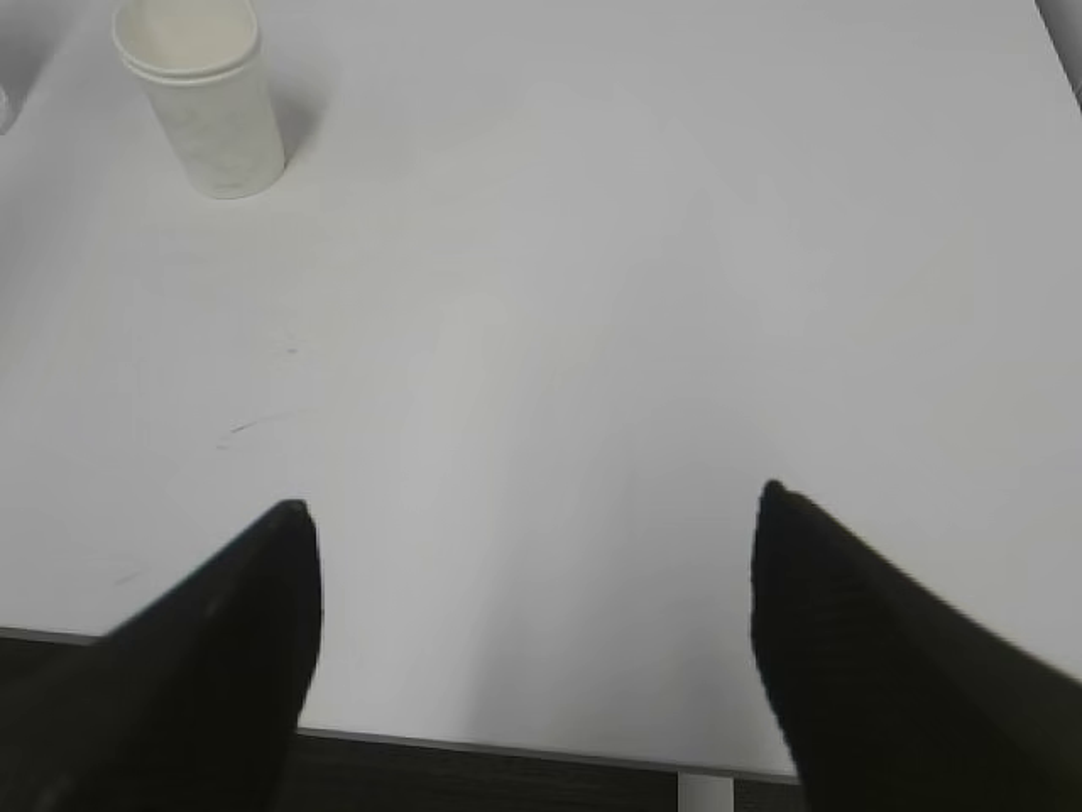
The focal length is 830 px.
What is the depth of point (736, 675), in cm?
31.9
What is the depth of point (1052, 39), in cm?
56.5
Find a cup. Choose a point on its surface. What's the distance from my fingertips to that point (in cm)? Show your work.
Where the fingertips would meet: pixel (536, 549), depth ≈ 12.1 cm
Cup: pixel (190, 49), depth ≈ 43.2 cm
Forward = object depth - fingertip depth = 43.2 - 12.1 = 31.1 cm
Right of the fingertips ≈ -18.2 cm
Down from the fingertips ≈ -19.4 cm
Straight-line distance = √(forward² + right² + down²) = √(31.1² + (-18.2)² + (-19.4)²) = 40.9 cm
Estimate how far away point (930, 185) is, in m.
0.471
